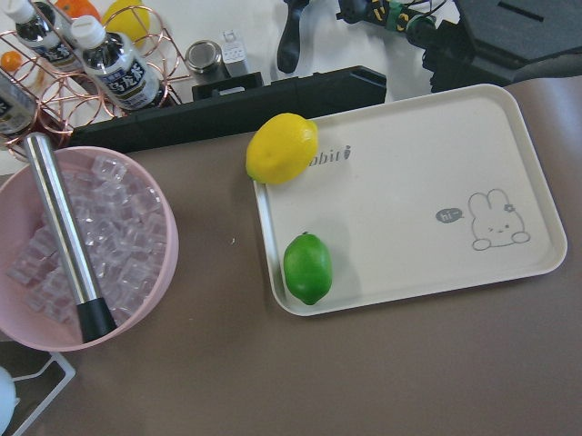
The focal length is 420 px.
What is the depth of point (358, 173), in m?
0.481
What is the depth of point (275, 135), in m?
0.441
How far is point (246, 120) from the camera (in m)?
0.509
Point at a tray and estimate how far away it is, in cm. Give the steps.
Pixel: (423, 193)
Endpoints: (261, 225), (542, 173)
Size in the image = sqrt((542 - 261)^2 + (225 - 173)^2) = 286 px
Real size: about 30.7 cm
Distance from the camera = focal length * real size / size in the image = 420 * 30.7 / 286 = 45.1 cm
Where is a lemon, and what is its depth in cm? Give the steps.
Pixel: (282, 149)
Endpoints: (265, 182), (299, 115)
Size in the image = sqrt((299 - 265)^2 + (182 - 115)^2) = 75 px
Real size: about 8.0 cm
Distance from the camera = focal length * real size / size in the image = 420 * 8.0 / 75 = 44.8 cm
